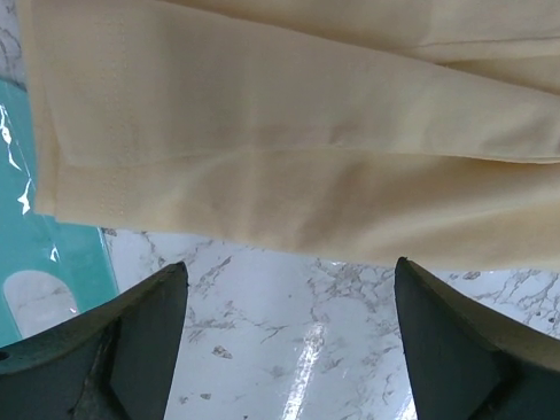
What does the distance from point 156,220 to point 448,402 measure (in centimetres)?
12.6

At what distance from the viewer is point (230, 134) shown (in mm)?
157

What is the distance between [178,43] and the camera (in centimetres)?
13.6

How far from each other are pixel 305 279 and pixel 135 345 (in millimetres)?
113

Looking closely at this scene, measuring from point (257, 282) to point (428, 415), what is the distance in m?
0.107

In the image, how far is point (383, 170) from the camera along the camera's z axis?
6.99 inches

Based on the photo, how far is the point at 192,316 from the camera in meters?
0.212

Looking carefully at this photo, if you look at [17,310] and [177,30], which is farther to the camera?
[17,310]

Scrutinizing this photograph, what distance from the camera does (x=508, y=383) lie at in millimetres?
69

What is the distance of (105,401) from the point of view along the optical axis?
8.5 cm

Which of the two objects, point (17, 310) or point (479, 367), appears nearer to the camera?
point (479, 367)

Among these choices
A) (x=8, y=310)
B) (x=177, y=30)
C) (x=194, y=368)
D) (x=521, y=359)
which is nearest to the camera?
(x=521, y=359)

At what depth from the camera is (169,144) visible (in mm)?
155

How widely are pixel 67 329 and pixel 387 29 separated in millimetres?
132

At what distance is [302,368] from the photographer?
0.760ft

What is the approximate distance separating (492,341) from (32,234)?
0.586 ft

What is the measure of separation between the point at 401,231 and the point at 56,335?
0.433ft

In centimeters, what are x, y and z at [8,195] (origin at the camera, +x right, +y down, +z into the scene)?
(-10.7, -0.6, 17.9)

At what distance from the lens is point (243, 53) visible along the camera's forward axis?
14.1 cm

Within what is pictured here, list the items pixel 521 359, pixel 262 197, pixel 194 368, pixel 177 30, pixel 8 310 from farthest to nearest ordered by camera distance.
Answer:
pixel 194 368 → pixel 8 310 → pixel 262 197 → pixel 177 30 → pixel 521 359

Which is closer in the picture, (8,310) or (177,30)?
(177,30)

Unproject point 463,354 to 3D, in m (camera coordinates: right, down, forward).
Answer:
(0.037, 0.029, 0.088)

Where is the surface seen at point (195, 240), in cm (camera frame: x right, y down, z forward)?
(-3.6, 1.3, 19.4)
